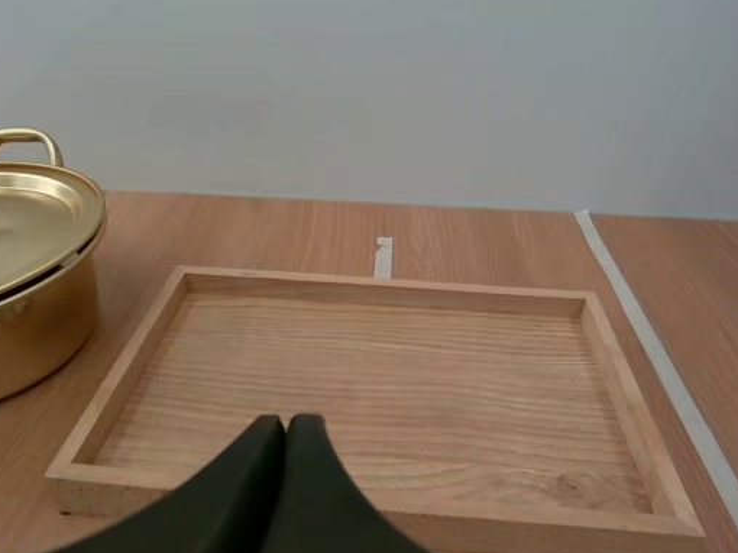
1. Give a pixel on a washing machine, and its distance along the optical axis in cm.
not visible
